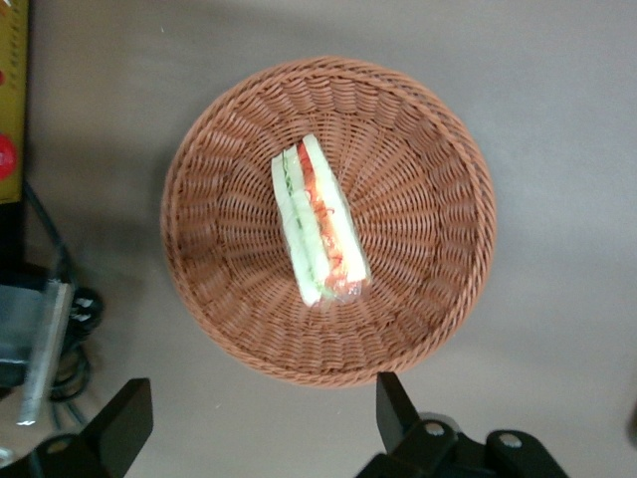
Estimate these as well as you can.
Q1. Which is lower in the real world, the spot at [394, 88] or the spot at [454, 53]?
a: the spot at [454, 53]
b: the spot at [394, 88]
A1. a

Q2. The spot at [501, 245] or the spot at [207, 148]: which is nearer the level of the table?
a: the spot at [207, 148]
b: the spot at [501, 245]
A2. b

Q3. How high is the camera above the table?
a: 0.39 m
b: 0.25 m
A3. a

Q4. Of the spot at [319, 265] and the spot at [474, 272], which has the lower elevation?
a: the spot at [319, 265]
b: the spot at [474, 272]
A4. b

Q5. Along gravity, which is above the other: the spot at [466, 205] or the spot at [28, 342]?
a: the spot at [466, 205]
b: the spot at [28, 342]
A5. b

